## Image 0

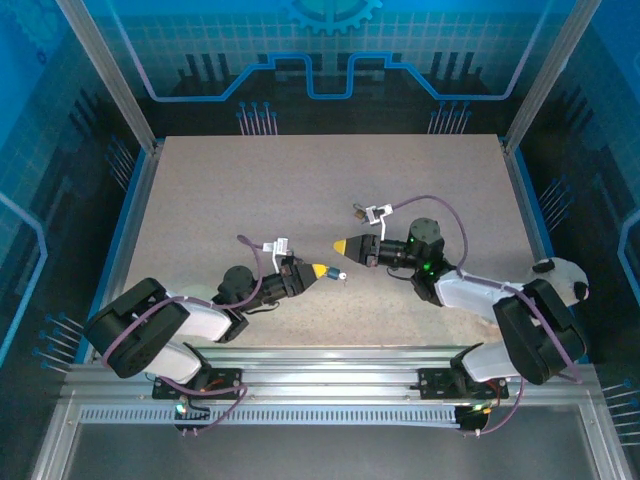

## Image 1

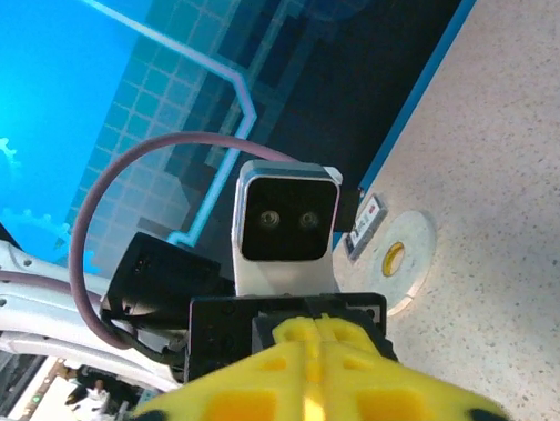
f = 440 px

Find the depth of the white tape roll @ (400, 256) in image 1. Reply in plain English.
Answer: The camera is 480 mm from the white tape roll @ (400, 256) in image 1.
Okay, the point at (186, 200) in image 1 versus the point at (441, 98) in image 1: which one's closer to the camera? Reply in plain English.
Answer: The point at (441, 98) in image 1 is closer.
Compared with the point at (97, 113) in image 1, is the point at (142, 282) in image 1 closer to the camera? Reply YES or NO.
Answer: YES
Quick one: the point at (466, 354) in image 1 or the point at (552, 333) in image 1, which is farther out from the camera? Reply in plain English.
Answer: The point at (466, 354) in image 1.
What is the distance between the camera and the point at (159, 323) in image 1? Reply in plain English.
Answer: I'd say 265 mm.
